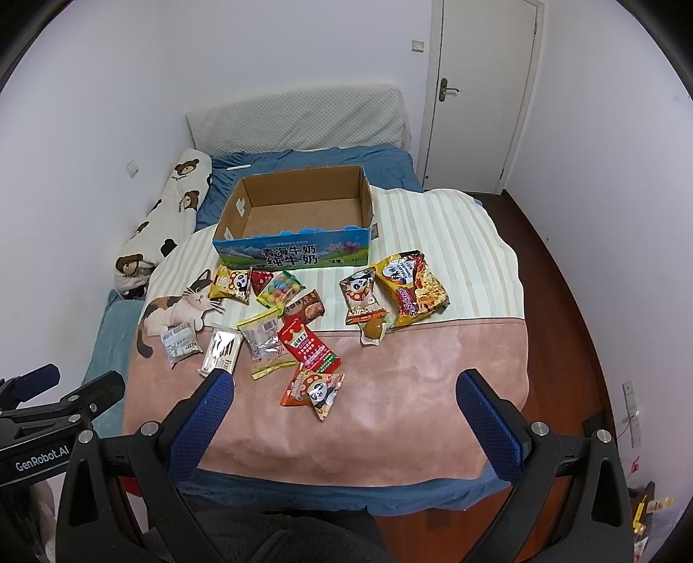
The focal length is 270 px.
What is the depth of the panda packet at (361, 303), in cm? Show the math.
True size ≈ 9.5 cm
Edges: (353, 273), (367, 321)
Apparent size = √((367 - 353)² + (321 - 273)²) = 50 px
Depth = focal length × true size / apparent size = 270 × 9.5 / 50 = 51.3 cm
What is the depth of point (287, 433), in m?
0.378
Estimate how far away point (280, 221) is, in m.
0.631
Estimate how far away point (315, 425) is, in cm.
37.9
